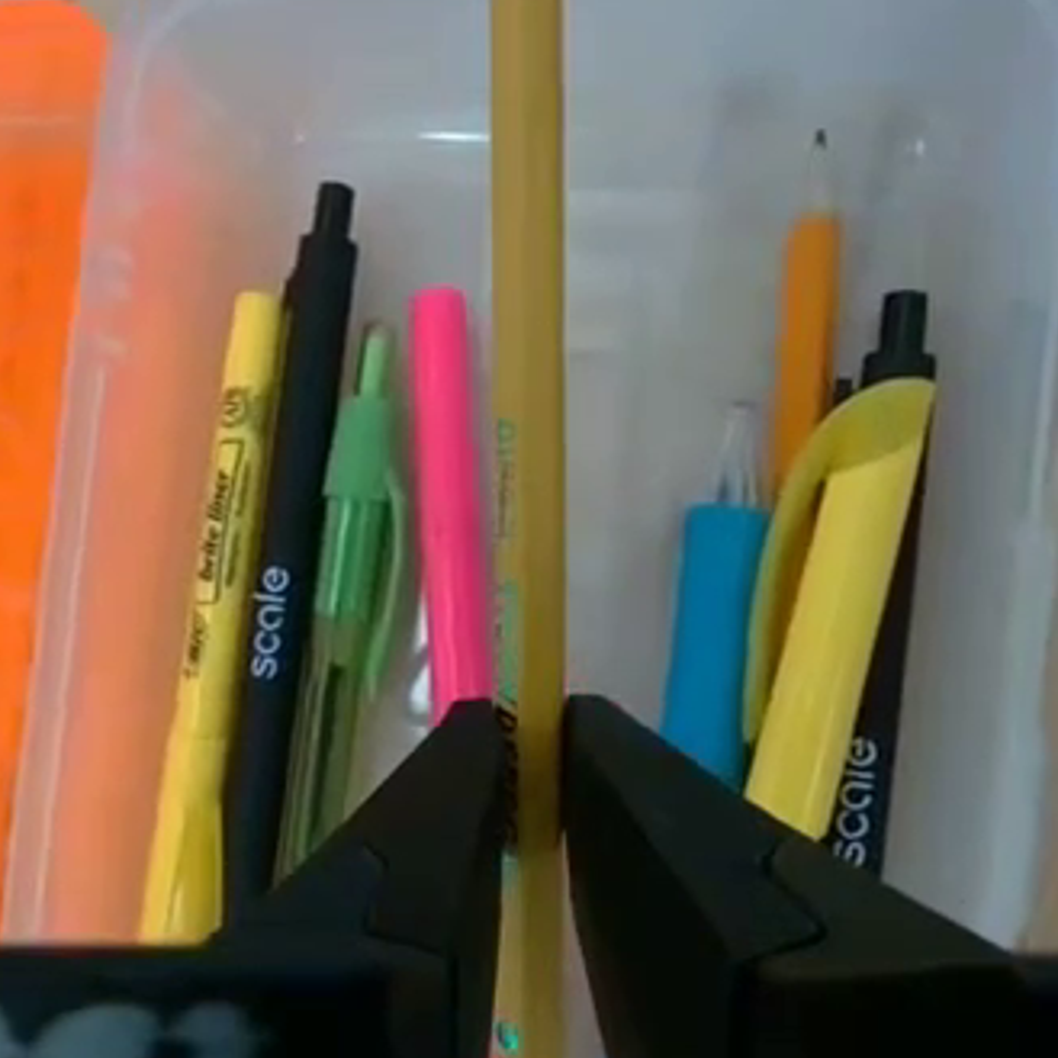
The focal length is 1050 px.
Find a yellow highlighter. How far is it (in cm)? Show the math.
Pixel: (844, 500)
Opposite edges: (767, 540), (891, 572)
Span in pixels = sqrt((891 - 767)^2 + (572 - 540)^2) = 128 px
Real span: about 1.7 cm
Distance = focal length * real span / span in pixels = 1050 * 1.7 / 128 = 13.9 cm
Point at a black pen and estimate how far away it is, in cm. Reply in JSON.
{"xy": [323, 274], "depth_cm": 17.1}
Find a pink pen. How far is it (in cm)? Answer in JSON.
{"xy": [445, 384], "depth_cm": 16.6}
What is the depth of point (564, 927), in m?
0.098
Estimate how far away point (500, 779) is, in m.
0.086
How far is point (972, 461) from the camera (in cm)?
15.5
